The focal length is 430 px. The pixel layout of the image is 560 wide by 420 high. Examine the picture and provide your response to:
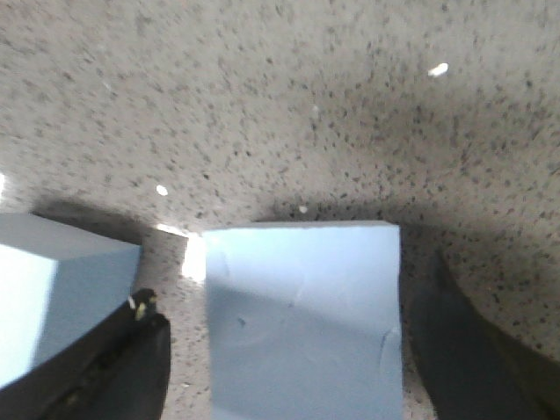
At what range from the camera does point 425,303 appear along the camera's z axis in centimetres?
10.5

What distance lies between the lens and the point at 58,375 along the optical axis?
7.6 cm

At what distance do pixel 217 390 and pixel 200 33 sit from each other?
0.146 meters

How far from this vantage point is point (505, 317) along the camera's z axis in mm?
173

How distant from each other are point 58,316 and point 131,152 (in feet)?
0.260

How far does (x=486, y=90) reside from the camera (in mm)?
173

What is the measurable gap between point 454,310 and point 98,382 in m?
0.073

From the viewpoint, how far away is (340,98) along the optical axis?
18.2 cm

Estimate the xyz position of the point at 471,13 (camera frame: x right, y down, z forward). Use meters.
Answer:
(0.077, -0.079, 0.174)

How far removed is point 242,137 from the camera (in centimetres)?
18.9

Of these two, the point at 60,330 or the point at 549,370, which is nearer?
the point at 549,370

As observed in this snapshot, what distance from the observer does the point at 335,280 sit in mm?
125

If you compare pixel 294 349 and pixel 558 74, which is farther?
pixel 558 74

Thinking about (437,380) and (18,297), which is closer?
(437,380)

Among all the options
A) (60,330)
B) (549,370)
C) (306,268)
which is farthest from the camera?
(60,330)

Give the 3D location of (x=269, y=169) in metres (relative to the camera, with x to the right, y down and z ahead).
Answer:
(-0.005, -0.018, 0.187)

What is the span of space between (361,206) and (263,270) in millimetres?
69

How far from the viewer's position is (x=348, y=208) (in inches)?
7.17

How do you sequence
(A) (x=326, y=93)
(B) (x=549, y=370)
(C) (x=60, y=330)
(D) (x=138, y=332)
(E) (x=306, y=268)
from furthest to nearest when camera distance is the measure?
(A) (x=326, y=93)
(C) (x=60, y=330)
(E) (x=306, y=268)
(D) (x=138, y=332)
(B) (x=549, y=370)

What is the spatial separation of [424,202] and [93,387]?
0.140 meters

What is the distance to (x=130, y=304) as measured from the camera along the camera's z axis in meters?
0.103

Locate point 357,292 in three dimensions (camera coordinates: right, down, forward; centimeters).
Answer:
(2.2, 2.3, 12.4)

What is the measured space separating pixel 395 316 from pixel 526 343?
8.3cm
